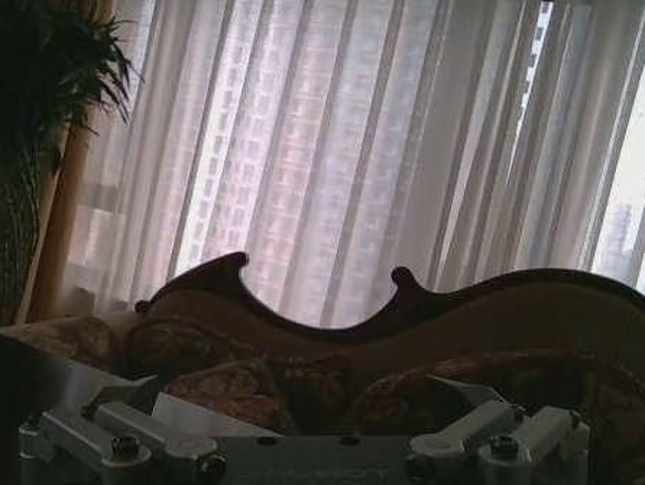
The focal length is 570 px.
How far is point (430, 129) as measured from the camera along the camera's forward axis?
94.33 inches

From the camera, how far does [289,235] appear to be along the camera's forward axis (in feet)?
8.21

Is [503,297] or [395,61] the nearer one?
[503,297]

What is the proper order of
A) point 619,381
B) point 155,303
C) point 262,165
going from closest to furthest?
point 619,381
point 155,303
point 262,165

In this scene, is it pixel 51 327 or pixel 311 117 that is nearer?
pixel 51 327

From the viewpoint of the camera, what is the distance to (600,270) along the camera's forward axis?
224.5 centimetres

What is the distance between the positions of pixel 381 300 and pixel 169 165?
1.18 metres

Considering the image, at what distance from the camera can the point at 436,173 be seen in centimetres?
238.5

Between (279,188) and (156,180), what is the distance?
62.7 centimetres

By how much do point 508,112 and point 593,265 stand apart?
2.227ft

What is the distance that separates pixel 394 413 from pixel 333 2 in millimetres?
1811

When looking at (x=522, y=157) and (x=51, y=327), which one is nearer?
(x=51, y=327)

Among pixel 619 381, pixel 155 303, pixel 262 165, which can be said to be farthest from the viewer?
pixel 262 165

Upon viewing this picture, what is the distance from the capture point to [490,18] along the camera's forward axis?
236.4 cm

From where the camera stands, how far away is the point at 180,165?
104.27 inches

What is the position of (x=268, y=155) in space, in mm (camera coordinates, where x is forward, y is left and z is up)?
(2539, 244, 388)

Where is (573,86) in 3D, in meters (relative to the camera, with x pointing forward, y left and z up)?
(2.311, -0.971, 0.607)

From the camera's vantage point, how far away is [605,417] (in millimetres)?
1385

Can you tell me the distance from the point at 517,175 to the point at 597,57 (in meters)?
0.54

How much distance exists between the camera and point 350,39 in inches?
97.65

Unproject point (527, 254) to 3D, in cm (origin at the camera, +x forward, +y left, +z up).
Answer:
(231.5, -80.3, -4.7)

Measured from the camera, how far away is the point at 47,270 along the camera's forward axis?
8.785ft

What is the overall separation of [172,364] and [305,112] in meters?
1.33
